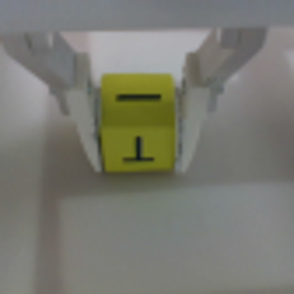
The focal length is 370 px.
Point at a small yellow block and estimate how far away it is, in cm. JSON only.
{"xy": [141, 131], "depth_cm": 16.5}
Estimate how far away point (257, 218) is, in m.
0.162
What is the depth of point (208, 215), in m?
0.161
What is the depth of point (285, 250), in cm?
15.3
